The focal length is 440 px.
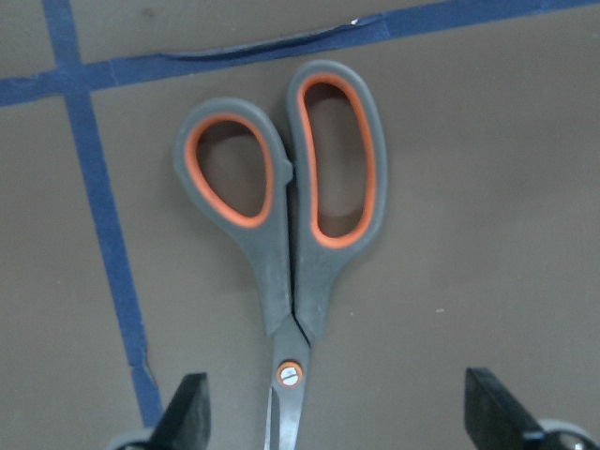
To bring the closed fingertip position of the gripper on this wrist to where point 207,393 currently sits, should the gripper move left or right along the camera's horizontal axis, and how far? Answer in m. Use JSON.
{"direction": "left", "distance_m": 0.043}

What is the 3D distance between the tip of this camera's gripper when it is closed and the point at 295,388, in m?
0.03

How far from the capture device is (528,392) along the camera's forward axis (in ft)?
0.62

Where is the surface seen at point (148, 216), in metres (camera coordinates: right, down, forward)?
(-0.061, -0.004, 0.173)

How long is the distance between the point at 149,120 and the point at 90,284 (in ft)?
0.23

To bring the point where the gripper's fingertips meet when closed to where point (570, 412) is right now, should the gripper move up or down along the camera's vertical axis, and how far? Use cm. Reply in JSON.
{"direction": "down", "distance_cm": 2.5}

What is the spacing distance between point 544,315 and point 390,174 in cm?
9.0

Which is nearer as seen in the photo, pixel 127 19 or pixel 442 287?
pixel 127 19

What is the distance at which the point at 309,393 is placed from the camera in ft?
0.61

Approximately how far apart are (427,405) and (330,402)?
42 mm

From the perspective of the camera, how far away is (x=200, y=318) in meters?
0.18

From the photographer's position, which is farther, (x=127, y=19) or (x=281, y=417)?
(x=281, y=417)

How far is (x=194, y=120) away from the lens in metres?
0.16

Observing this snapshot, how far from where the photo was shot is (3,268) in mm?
175

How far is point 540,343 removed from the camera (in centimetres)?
18.6

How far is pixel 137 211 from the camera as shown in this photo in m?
0.17

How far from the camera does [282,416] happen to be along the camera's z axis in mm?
183

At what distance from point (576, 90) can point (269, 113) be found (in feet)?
0.39

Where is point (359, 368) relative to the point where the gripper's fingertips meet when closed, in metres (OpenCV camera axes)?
(0.013, 0.003, 0.025)

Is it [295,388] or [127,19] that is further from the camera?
[295,388]

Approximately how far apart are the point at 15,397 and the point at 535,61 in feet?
0.83

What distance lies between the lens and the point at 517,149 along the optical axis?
0.563ft

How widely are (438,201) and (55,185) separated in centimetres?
15.1

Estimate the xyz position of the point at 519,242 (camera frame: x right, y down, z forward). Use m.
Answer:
(0.089, 0.006, 0.178)

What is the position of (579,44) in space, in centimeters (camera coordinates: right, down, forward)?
(10.6, -7.0, 16.5)
